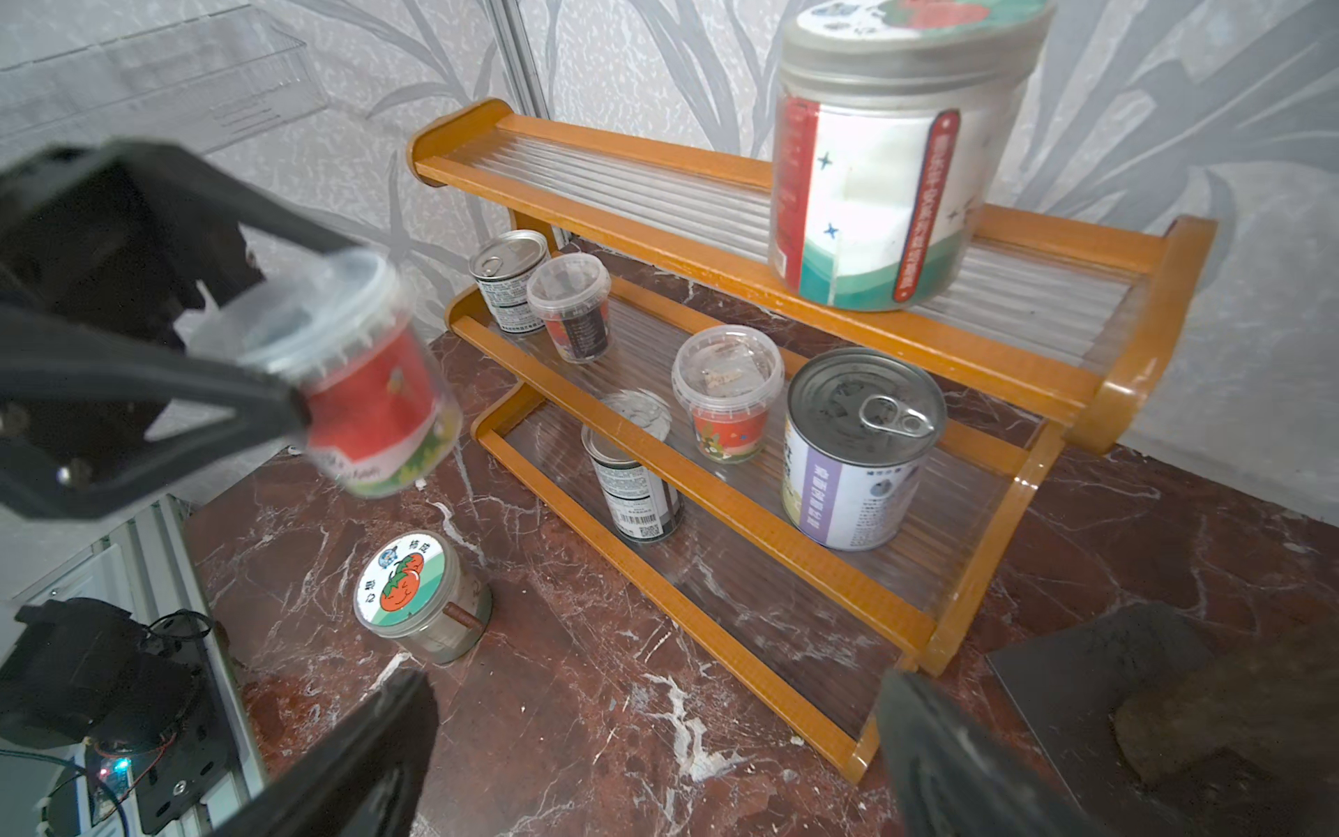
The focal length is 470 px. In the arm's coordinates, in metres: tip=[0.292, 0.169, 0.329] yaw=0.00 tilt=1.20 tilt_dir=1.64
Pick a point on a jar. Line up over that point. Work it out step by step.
Jar: pixel (904, 77)
Going straight down, the gripper lands at: (732, 824)
Gap right in the picture ~ 0.082 m
Gap up in the picture ~ 0.141 m
Picture right, in the arm's axes = (cos(yaw), sin(yaw)) = (cos(0.00), sin(0.00)) = (1.000, 0.000)
Picture up, in the arm's axes = (-sin(yaw), cos(yaw)) = (0.000, 1.000)
Move = gap right * picture right + gap up * picture up = 0.082 * (1.000, 0.000) + 0.141 * (0.000, 1.000) = (0.082, 0.141) m
Target = tip + move = (0.292, 0.169) + (0.082, 0.141) = (0.374, 0.310) m
Length of the move = sqrt(0.082**2 + 0.141**2) = 0.163 m
Lined up before moving (within 0.02 m)? 0.163 >= 0.02, so no
